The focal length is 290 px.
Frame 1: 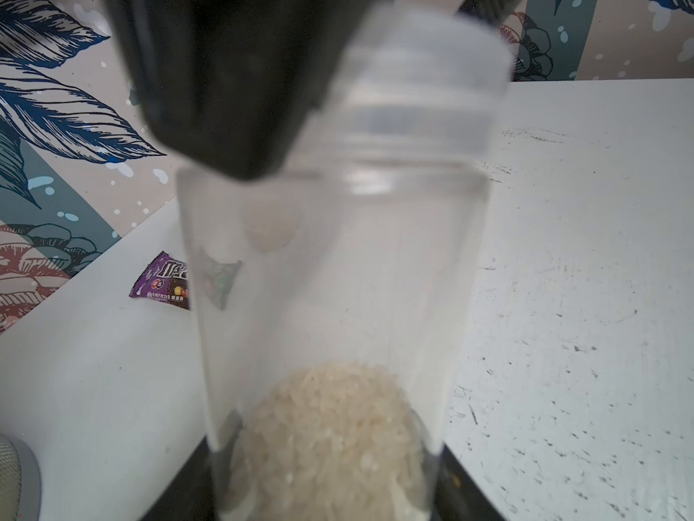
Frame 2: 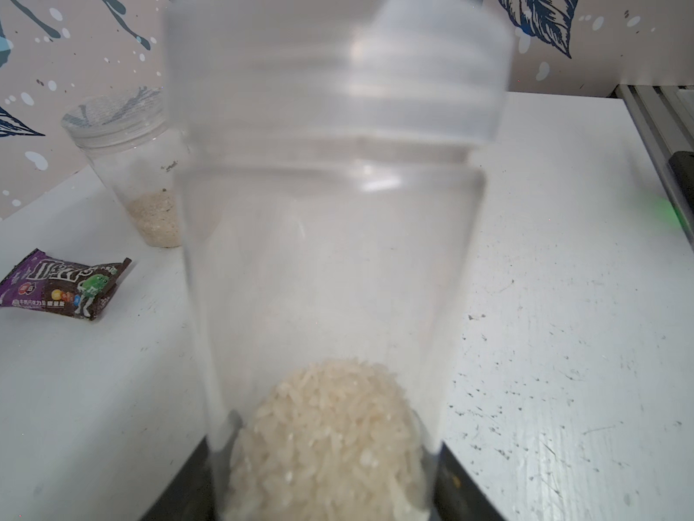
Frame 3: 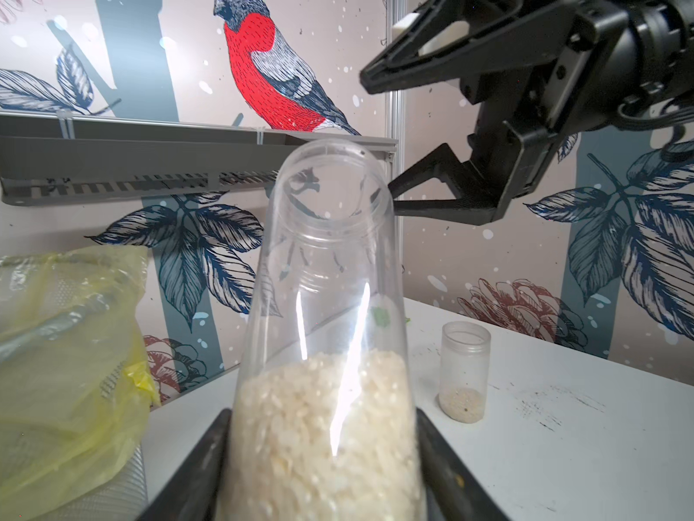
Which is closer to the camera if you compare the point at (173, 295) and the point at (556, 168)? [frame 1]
point at (173, 295)
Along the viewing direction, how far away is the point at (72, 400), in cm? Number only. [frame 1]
25
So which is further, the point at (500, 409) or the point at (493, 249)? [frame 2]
point at (493, 249)
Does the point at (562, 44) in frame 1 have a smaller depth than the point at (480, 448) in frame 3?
no
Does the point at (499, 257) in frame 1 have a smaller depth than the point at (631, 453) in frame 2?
no
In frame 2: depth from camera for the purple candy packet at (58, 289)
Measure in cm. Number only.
24
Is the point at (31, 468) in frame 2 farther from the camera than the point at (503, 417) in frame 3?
no
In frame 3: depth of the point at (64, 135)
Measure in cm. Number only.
33
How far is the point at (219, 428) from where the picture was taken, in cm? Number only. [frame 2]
19
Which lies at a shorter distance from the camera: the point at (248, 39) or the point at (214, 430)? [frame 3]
point at (214, 430)
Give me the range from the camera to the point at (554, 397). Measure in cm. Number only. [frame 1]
20
